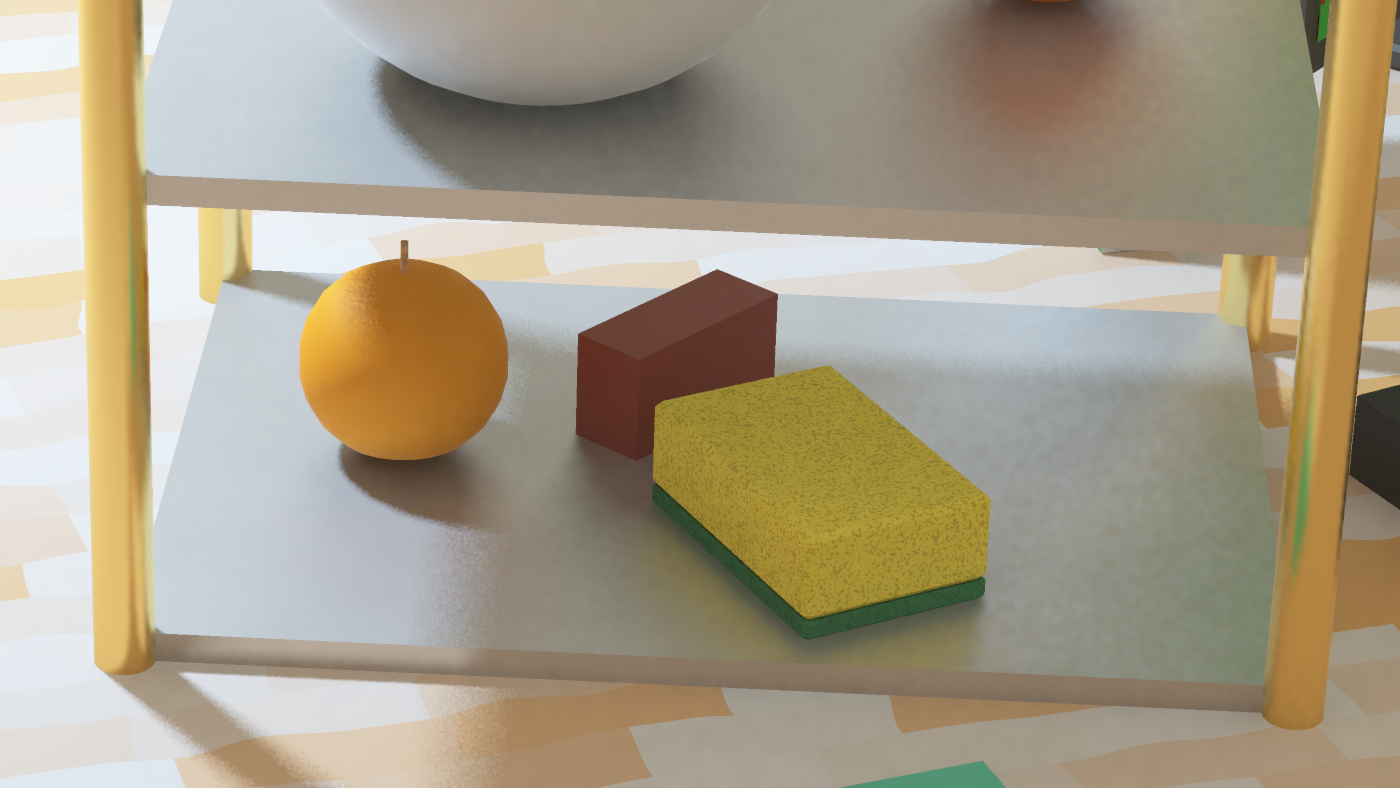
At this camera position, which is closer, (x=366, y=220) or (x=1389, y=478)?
(x=1389, y=478)

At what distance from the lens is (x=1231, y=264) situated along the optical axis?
1617mm

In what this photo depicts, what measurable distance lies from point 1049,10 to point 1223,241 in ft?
0.49

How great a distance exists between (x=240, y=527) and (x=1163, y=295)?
34.8cm

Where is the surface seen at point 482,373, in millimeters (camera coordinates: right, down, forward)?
(-65, -6, 1499)

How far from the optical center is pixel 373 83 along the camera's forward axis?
1.42 m

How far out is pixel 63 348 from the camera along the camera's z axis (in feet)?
5.26

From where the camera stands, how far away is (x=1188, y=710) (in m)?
1.42

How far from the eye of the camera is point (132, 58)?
4.393 feet

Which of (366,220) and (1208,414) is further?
(366,220)

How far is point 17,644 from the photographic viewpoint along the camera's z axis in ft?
4.71

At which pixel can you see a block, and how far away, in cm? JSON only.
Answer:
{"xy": [671, 356], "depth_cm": 152.4}

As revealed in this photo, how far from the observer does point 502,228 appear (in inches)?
66.64

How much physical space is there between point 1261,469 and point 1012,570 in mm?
105

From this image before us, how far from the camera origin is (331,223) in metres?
1.69

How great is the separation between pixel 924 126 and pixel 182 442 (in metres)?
0.27

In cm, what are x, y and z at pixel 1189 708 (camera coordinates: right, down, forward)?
(13.8, 8.9, 142.4)

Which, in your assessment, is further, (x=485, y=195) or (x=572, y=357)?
(x=572, y=357)
